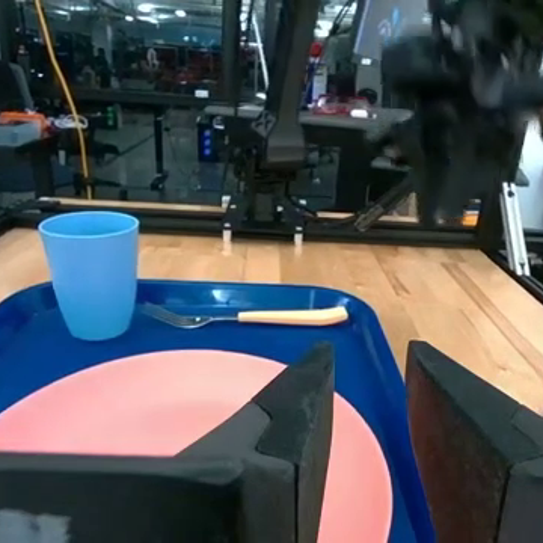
If a text caption were centered exactly between the cup and the thin handle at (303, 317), on which side of the caption would the thin handle be: left or right? right
Suppose the thin handle and the cup swapped spots. In the image, which side of the thin handle would the cup then be on: right or left? right
